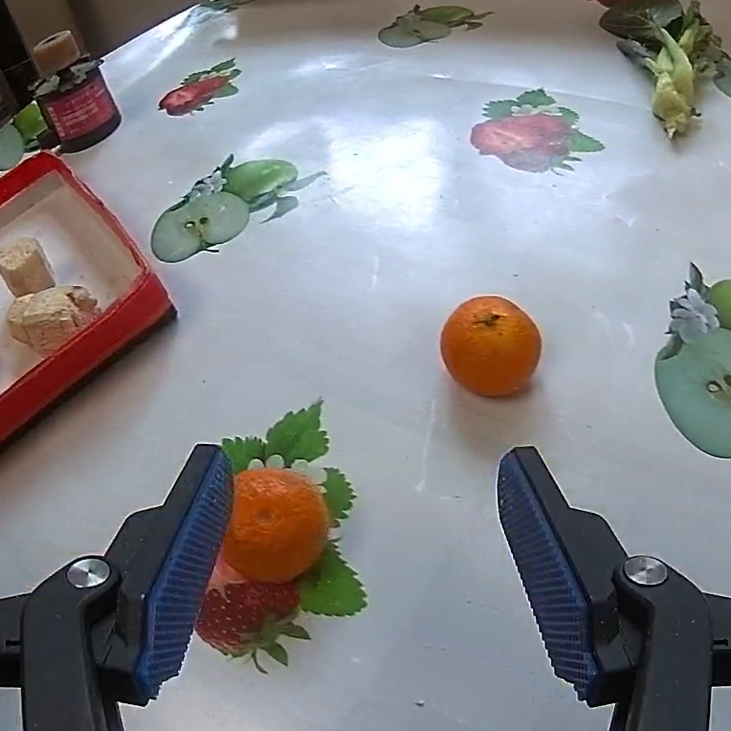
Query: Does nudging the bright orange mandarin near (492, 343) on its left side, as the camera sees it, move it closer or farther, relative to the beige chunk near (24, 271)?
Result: farther
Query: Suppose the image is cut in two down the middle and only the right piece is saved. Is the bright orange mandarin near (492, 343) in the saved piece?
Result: yes
